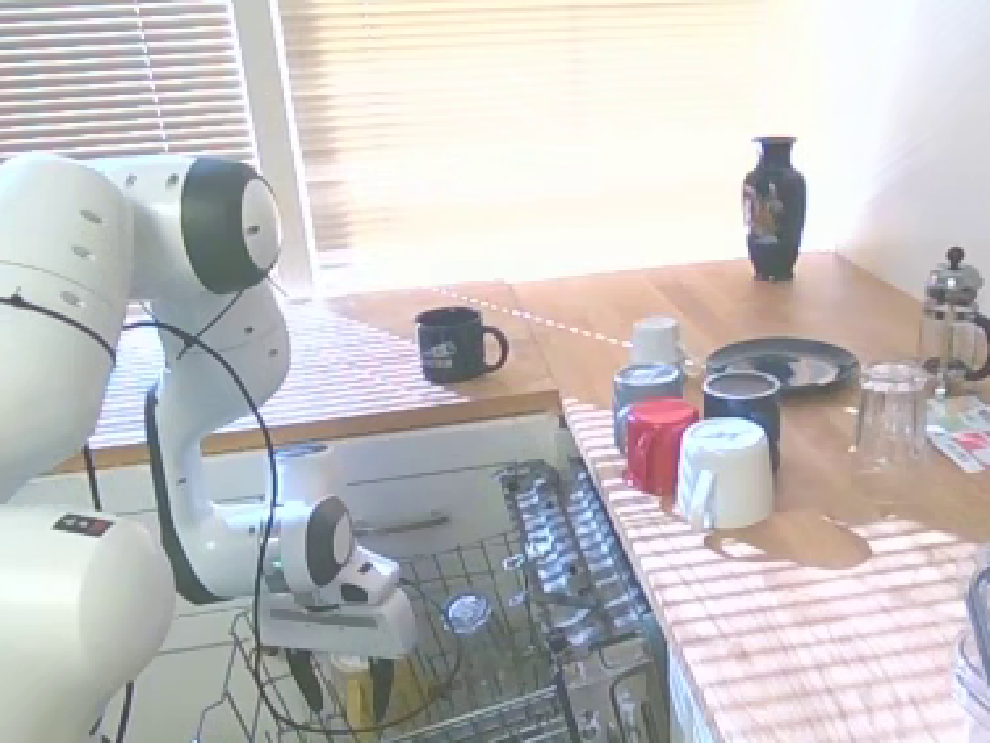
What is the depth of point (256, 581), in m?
1.03
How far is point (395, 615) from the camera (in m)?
1.15
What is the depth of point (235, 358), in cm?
89.1
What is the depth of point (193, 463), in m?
0.97
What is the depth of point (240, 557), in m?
1.02
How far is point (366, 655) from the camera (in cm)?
119.1
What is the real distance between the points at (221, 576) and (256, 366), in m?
0.24
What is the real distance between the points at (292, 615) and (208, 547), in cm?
20.9
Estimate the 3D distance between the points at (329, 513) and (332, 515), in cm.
0.4
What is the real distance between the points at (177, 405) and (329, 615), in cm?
35.4
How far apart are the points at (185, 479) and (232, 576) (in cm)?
11.3
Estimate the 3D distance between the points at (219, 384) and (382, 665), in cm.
44.2
